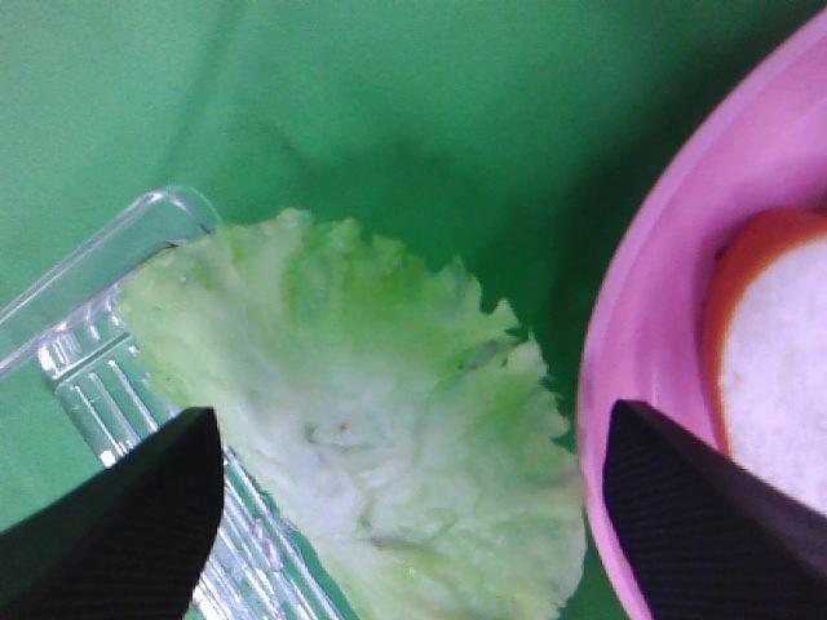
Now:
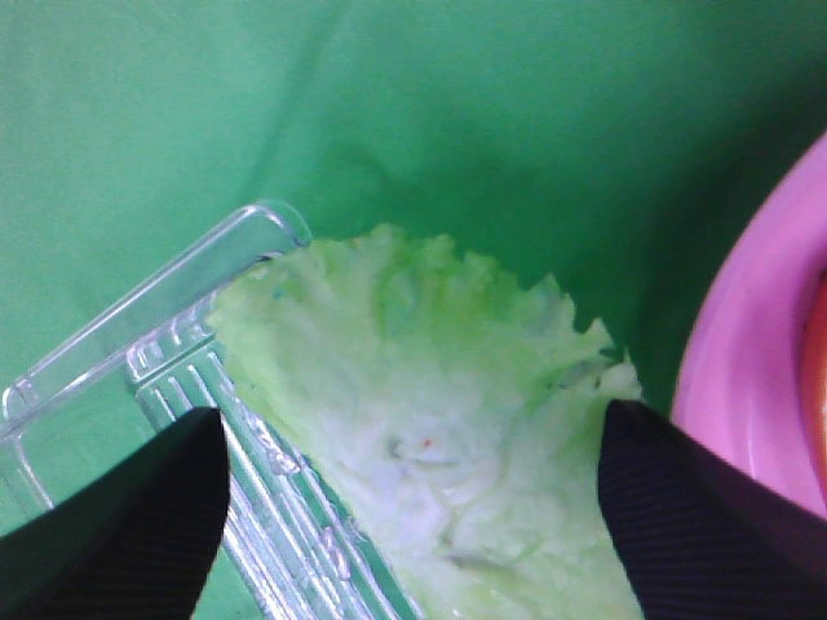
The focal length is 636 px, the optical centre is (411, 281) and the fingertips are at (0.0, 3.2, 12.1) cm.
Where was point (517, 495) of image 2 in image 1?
[432, 474]
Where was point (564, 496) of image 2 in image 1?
[476, 473]
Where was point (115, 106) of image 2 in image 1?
[20, 92]
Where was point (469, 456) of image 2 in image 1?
[385, 438]
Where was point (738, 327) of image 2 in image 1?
[641, 304]
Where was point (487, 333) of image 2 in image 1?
[398, 317]
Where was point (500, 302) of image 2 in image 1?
[410, 286]
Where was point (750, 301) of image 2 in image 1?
[651, 277]
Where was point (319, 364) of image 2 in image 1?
[233, 353]
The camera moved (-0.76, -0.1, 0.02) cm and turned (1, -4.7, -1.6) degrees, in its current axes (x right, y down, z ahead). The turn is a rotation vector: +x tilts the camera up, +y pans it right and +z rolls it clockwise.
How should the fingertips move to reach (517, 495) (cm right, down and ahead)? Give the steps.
Same point in image 1: (432, 474)
Lens distortion: small
Corrected for the turn = (432, 474) rotated by (-1, 4.7, 1.6) degrees = (479, 489)
Disparity in x = 479 − 517 = -38 px
Pixels from centre = 479 − 411 = 68 px
Depth = (focal length × move right − pixels from centre × move ahead) / disparity = (636 × (-0.76) − 68 × 0.02) / (-38) = (-483.36 − 1.36) / (-38) = -484.72 / (-38) = 12.8 cm
Right of the camera = (x − centre x) × depth / focal length = (517 − 411) × 12.8 / 636 = 2.1 cm
Down from the camera = (y − centre y) × depth / focal length = (495 − 281) × 12.8 / 636 = 4.3 cm
From the fingertips = (right, down, depth) − fingertips = (2.1, 4.3, 12.8) − (0.0, 3.2, 12.1) = (2.1, 1.1, 0.7) cm
Between the fingers? maybe
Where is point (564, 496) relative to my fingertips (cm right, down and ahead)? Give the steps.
Same point in image 1: (476, 473)
Lens distortion: small
Corrected for the turn = (476, 473) rotated by (-1, 4.7, 1.6) degrees = (524, 490)
Disparity in x = 524 − 564 = -40 px
Pixels from centre = 524 − 411 = 113 px
Depth = (focal length × move right − pixels from centre × move ahead) / disparity = (636 × (-0.76) − 113 × 0.02) / (-40) = (-483.36 − 2.26) / (-40) = -485.62 / (-40) = 12.1 cm
Right of the camera = (x − centre x) × depth / focal length = (564 − 411) × 12.1 / 636 = 2.9 cm
Down from the camera = (y − centre y) × depth / focal length = (496 − 281) × 12.1 / 636 = 4.1 cm
From the fingertips = (right, down, depth) − fingertips = (2.9, 4.1, 12.1) − (0.0, 3.2, 12.1) = (2.9, 0.9, 0.0) cm
Between the fingers? maybe
